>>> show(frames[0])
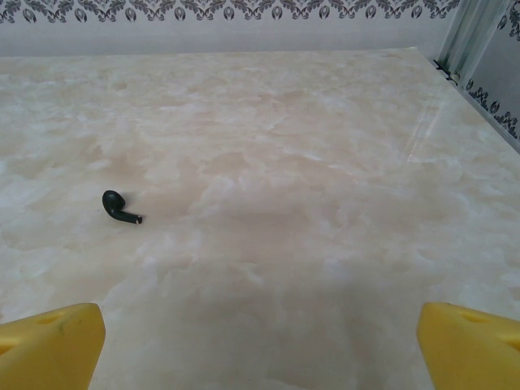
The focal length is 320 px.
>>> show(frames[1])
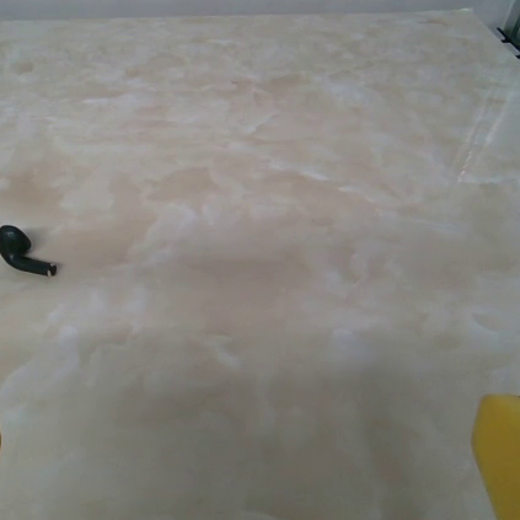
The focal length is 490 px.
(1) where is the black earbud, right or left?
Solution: left
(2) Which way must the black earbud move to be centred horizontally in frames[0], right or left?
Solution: right
